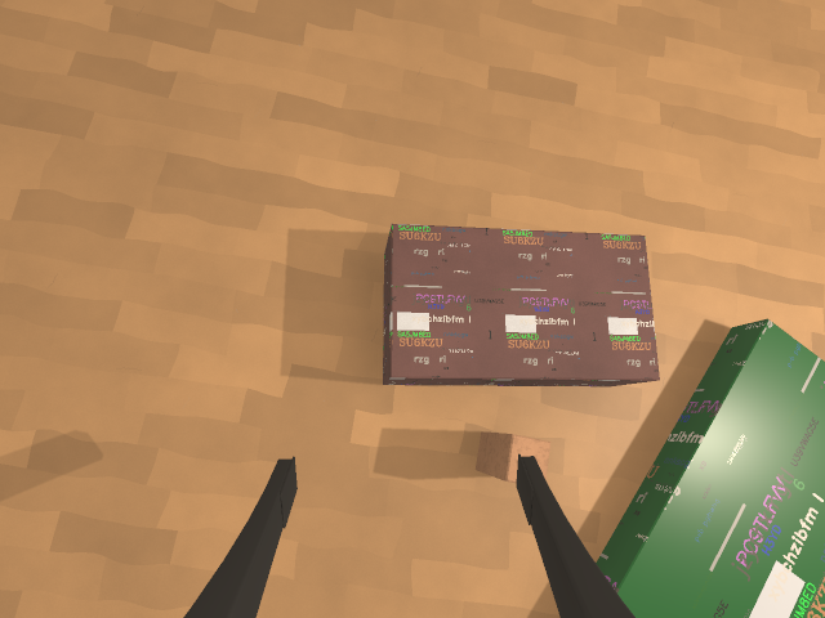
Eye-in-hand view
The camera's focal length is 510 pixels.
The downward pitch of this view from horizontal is 76°.
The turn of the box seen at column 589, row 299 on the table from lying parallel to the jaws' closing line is 0°.
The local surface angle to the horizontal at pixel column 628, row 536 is 90°.
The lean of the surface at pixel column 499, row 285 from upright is 90°.
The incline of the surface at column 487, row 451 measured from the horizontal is 90°.
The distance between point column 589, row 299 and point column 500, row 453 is 10.4 cm.
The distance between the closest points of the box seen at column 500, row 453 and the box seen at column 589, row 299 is 3.0 cm.
